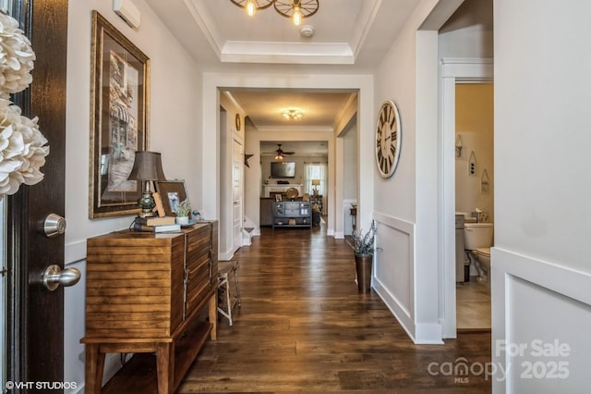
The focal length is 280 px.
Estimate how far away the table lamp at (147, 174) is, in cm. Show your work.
Endpoints: (146, 150), (146, 217)
Real span ≈ 38.3 cm
Apparent span = 217 - 150 = 67 px
Distance from the camera = focal length · real span / apparent span = 280 · 38.3 / 67 = 160.1 cm
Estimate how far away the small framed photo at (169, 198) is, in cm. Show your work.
Endpoints: (171, 180), (171, 216)
Real span ≈ 25.8 cm
Apparent span = 216 - 180 = 36 px
Distance from the camera = focal length · real span / apparent span = 280 · 25.8 / 36 = 200.7 cm
